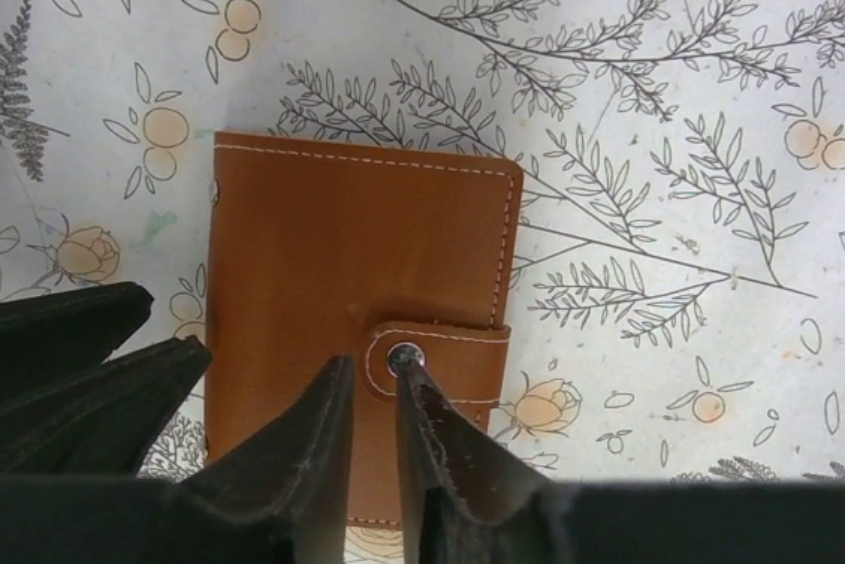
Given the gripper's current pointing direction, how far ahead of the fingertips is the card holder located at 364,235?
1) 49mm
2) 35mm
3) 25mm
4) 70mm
2) 35mm
